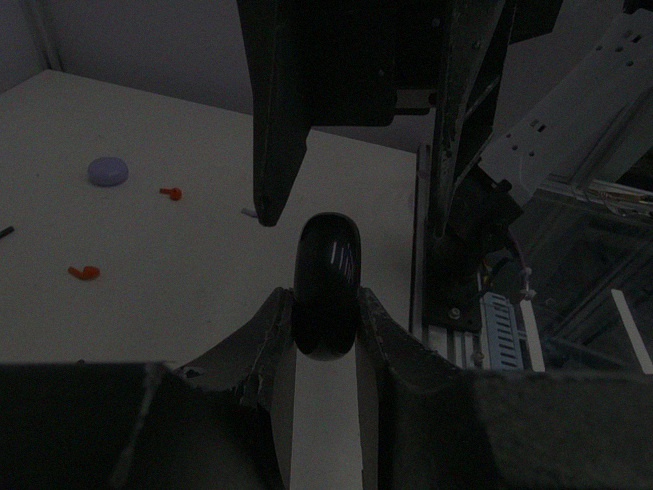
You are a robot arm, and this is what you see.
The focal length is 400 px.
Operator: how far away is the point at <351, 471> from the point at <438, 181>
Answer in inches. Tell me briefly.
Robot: Close to 12.1 inches.
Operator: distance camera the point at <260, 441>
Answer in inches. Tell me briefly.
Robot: Estimated at 2.8 inches.
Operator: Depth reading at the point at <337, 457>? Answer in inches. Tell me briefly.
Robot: Looks like 13.7 inches.
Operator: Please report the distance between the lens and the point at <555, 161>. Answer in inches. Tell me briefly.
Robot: Roughly 16.0 inches.
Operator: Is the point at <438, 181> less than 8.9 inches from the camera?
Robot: yes
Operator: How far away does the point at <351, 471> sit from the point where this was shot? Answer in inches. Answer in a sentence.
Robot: It's 13.5 inches away.
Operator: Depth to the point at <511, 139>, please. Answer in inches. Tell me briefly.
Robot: Maybe 16.4 inches.
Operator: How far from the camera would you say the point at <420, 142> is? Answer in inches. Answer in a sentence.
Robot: The depth is 29.7 inches.
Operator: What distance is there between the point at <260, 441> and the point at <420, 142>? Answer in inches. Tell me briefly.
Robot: 29.4 inches
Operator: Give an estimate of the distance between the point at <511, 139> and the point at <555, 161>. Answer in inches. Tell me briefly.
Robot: ~1.9 inches
